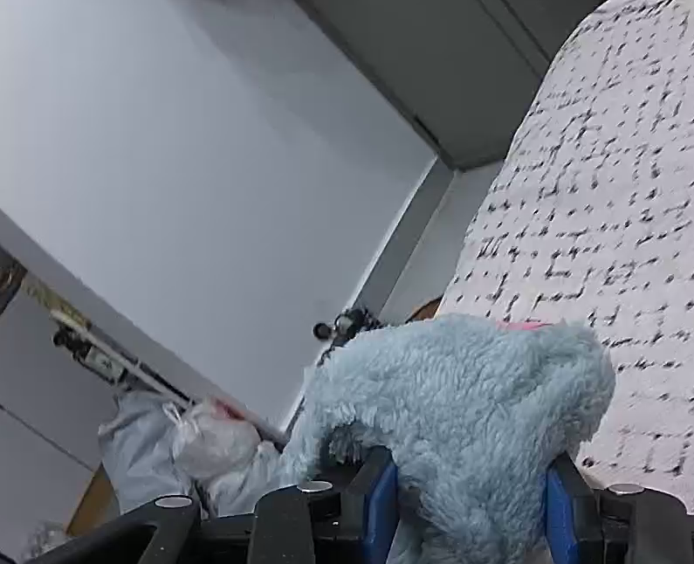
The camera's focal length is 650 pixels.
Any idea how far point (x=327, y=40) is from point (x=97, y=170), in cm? Around 70.9 centimeters
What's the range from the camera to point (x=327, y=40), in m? Around 1.647 meters
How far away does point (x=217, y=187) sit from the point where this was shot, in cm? Around 144.5 centimeters
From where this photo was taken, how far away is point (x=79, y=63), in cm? Around 127.3 centimeters
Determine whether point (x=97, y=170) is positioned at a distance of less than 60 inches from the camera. Yep
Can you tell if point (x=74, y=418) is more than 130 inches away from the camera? Nope
